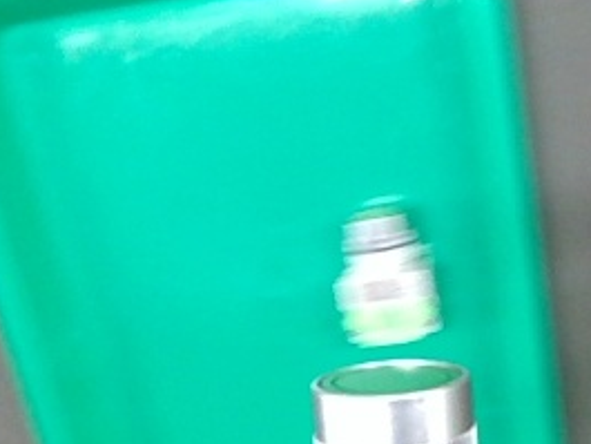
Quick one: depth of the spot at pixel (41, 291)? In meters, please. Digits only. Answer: 0.463
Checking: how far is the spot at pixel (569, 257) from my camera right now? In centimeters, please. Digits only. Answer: 41.4
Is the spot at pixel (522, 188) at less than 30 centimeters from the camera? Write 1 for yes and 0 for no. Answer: 0
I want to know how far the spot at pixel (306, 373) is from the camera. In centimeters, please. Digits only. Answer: 45.6
